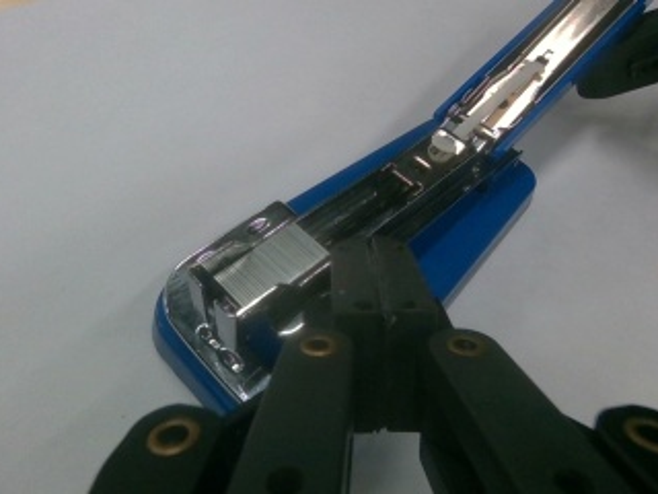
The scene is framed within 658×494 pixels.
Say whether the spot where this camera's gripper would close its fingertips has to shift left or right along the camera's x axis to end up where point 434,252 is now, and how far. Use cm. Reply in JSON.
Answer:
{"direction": "right", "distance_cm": 2.4}

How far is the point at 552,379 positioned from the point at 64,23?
247 mm

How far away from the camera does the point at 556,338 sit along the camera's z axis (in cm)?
13.4

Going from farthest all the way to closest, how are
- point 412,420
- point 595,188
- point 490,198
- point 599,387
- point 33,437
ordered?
point 595,188
point 490,198
point 599,387
point 33,437
point 412,420

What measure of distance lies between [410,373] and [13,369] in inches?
3.94

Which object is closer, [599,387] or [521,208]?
[599,387]

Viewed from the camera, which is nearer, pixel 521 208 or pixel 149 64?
pixel 521 208

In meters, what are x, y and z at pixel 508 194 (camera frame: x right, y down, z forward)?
(0.062, -0.018, 0.154)

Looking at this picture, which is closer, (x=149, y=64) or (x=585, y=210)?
(x=585, y=210)

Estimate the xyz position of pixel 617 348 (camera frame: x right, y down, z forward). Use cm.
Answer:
(8.7, 3.1, 13.4)

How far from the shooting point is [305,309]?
0.285 feet

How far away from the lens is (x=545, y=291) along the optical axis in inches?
5.66

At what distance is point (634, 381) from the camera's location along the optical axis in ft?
0.422

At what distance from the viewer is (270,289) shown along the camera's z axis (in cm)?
9.3

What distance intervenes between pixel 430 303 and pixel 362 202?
0.141 ft

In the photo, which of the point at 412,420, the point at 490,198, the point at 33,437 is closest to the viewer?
the point at 412,420

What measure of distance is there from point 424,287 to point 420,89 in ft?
0.497

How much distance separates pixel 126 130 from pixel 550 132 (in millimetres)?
176

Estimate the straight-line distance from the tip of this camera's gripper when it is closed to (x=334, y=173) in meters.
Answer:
0.049

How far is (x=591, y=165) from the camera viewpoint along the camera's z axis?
186 mm

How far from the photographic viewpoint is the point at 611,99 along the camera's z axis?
219 mm

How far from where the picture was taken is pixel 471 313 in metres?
0.136

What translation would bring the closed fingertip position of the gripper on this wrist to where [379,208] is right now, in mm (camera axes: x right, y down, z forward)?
(5, -17, 1)

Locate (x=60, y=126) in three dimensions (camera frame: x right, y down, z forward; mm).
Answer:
(-100, -45, 164)

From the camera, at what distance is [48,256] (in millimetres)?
131

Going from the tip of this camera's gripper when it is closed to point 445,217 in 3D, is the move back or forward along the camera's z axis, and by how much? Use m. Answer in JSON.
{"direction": "forward", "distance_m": 0.022}

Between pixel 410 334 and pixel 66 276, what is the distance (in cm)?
10.5
